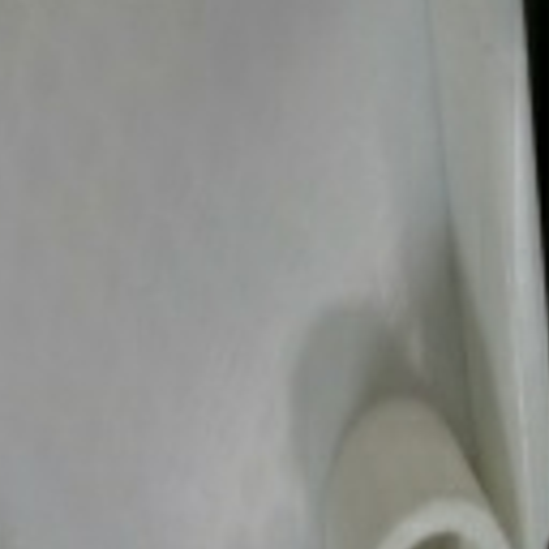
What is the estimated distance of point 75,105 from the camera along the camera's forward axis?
13.0cm

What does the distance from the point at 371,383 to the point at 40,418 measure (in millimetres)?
71

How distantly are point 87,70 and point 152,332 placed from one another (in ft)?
0.109

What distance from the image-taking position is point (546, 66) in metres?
0.147

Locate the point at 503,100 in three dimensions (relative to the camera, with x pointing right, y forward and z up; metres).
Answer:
(0.043, 0.133, 0.019)

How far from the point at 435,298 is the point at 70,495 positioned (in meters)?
0.082

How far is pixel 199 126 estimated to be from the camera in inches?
5.30

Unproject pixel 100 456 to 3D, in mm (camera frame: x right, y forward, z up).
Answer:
(-37, 144, -22)

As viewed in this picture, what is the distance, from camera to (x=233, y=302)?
14.3 cm

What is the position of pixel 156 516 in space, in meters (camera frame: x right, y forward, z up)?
(-0.026, 0.148, -0.030)

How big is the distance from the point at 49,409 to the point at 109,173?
0.104ft

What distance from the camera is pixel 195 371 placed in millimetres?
144

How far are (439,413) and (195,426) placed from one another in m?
0.054

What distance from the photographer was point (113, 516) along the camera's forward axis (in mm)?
147

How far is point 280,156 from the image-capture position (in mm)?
139

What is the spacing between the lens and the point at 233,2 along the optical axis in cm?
13.2

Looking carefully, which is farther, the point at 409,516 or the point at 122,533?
the point at 122,533

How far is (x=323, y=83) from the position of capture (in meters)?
0.138

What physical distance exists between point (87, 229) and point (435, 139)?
0.072 metres

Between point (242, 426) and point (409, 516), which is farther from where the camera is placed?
point (242, 426)
